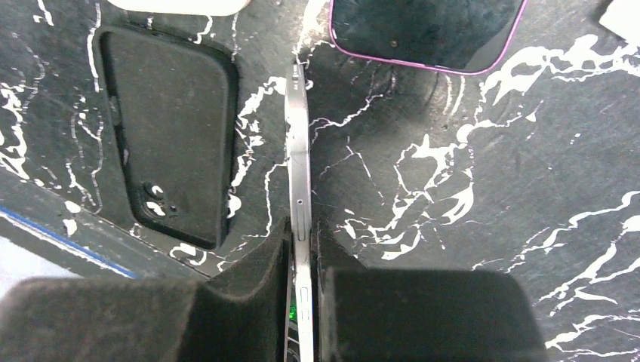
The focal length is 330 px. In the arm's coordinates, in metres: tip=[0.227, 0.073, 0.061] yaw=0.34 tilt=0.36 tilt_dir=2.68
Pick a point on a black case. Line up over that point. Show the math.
Black case: at (170, 75)
Spot straight below the gripper: (327, 165)
Gap right in the image ~ -0.088 m
Gap up in the image ~ 0.046 m
Image right, in the arm's axes = (cos(yaw), sin(yaw)) = (cos(0.34), sin(0.34)) = (0.943, 0.333)
Image up, in the arm's axes = (-sin(yaw), cos(yaw)) = (-0.333, 0.943)
Move = gap right * image right + gap up * image up = -0.088 * (0.943, 0.333) + 0.046 * (-0.333, 0.943) = (-0.098, 0.014) m
New position = tip + move = (0.227, 0.073) + (-0.098, 0.014) = (0.129, 0.087) m
Distance to move = sqrt((-0.098)**2 + 0.014**2) = 0.099 m
Lined up to begin with (within 0.02 m)? 0.099 >= 0.02, so no
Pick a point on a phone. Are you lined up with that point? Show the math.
Phone: at (445, 35)
Spot straight below the gripper: (327, 165)
Gap right in the image ~ 0.049 m
Gap up in the image ~ 0.075 m
Image right, in the arm's axes = (cos(yaw), sin(yaw)) = (cos(0.34), sin(0.34)) = (0.943, 0.333)
Image up, in the arm's axes = (-sin(yaw), cos(yaw)) = (-0.333, 0.943)
Move = gap right * image right + gap up * image up = 0.049 * (0.943, 0.333) + 0.075 * (-0.333, 0.943) = (0.021, 0.087) m
New position = tip + move = (0.227, 0.073) + (0.021, 0.087) = (0.248, 0.160) m
Distance to move = sqrt(0.021**2 + 0.087**2) = 0.089 m
Lined up (within 0.02 m)? 0.089 >= 0.02, so no
